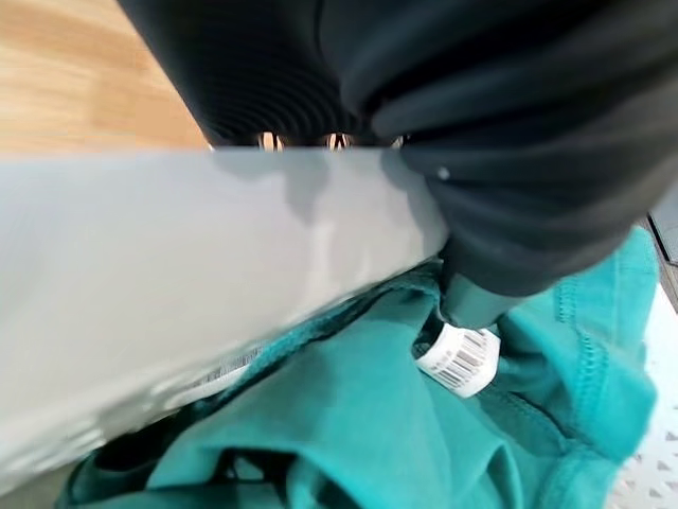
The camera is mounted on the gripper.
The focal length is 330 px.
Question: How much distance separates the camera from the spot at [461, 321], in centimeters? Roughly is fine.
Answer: 10 centimeters

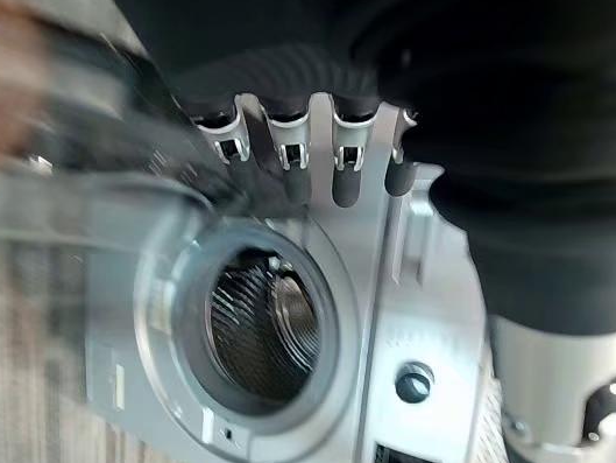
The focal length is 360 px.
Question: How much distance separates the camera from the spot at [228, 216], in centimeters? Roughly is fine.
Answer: 58 centimeters

